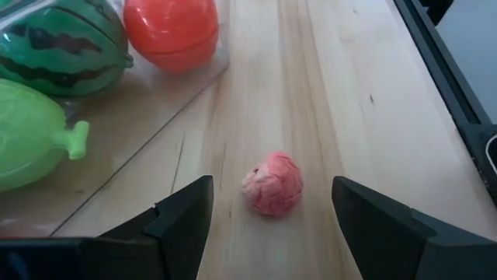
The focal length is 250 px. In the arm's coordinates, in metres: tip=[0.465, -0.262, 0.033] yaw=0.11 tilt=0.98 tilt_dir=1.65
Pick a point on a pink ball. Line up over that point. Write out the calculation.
Pink ball: at (272, 183)
Spot straight below the gripper: (273, 186)
Offset right in the image ≈ -0.001 m
Offset up in the image ≈ 0.001 m
Image right, in the arm's axes = (cos(yaw), sin(yaw)) = (cos(0.11), sin(0.11)) = (0.994, 0.110)
Image up, in the arm's axes = (-sin(yaw), cos(yaw)) = (-0.110, 0.994)
Move = offset right * image right + offset up * image up = -0.001 * (0.994, 0.110) + 0.001 * (-0.110, 0.994) = (-0.001, 0.001) m
New position = tip + move = (0.465, -0.262) + (-0.001, 0.001) = (0.464, -0.261) m
Length of the move = sqrt((-0.001)^2 + 0.001^2) = 0.001 m
Lined up to begin with (within 0.02 m)? 0.001 < 0.02, so yes
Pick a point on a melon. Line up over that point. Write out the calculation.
Melon: at (66, 47)
Spot straight below the gripper: (273, 186)
Offset right in the image ≈ -0.092 m
Offset up in the image ≈ 0.049 m
Image right, in the arm's axes = (cos(yaw), sin(yaw)) = (cos(0.11), sin(0.11)) = (0.994, 0.110)
Image up, in the arm's axes = (-sin(yaw), cos(yaw)) = (-0.110, 0.994)
Move = offset right * image right + offset up * image up = -0.092 * (0.994, 0.110) + 0.049 * (-0.110, 0.994) = (-0.097, 0.039) m
New position = tip + move = (0.465, -0.262) + (-0.097, 0.039) = (0.368, -0.223) m
Length of the move = sqrt((-0.097)^2 + 0.039^2) = 0.105 m
Lined up to begin with (within 0.02 m)? 0.105 >= 0.02, so no
